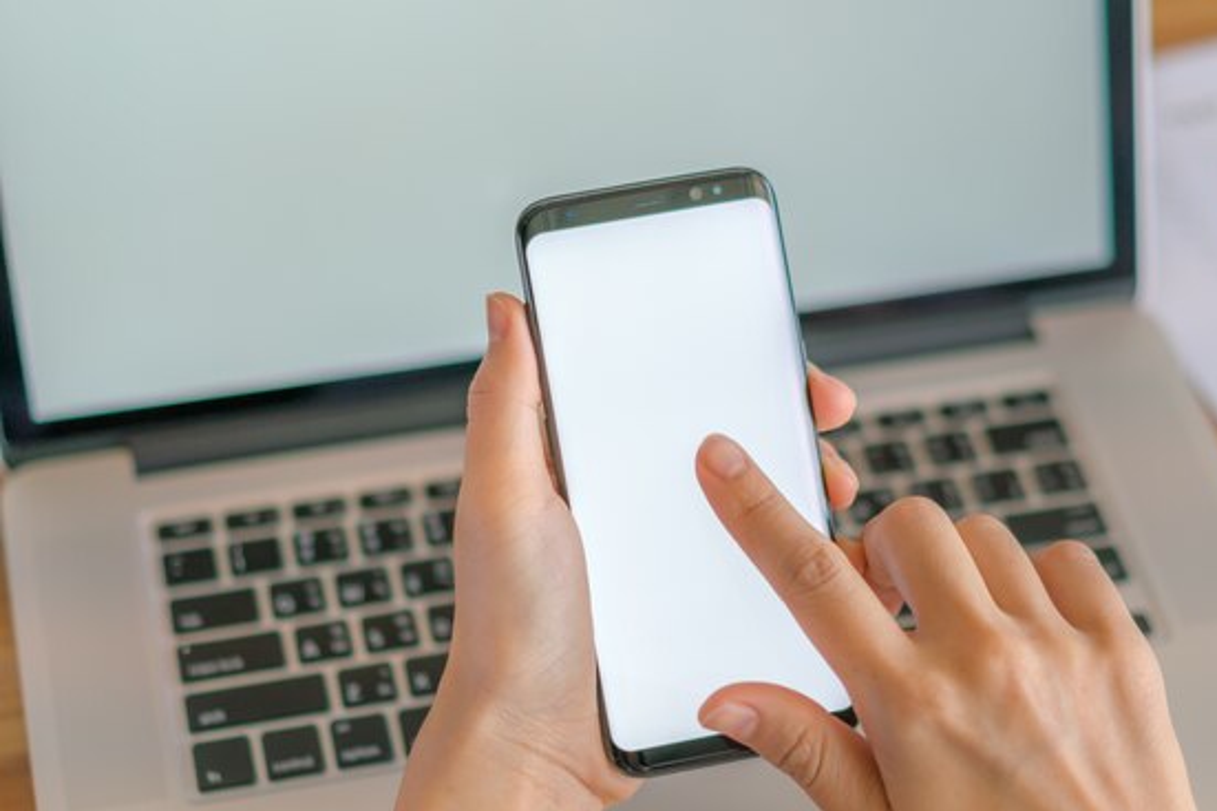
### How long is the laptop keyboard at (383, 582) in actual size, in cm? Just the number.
26

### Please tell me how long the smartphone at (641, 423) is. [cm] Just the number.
15

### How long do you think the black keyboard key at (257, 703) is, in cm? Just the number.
4

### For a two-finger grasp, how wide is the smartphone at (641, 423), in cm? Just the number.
7

